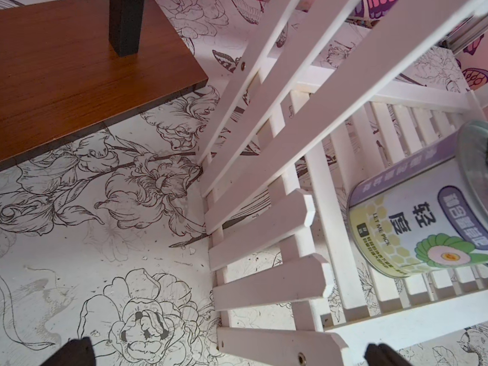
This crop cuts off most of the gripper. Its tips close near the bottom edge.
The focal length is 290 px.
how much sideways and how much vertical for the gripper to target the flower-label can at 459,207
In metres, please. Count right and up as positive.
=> [+0.12, +0.02]
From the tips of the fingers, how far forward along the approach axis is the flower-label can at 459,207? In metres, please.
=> 0.07
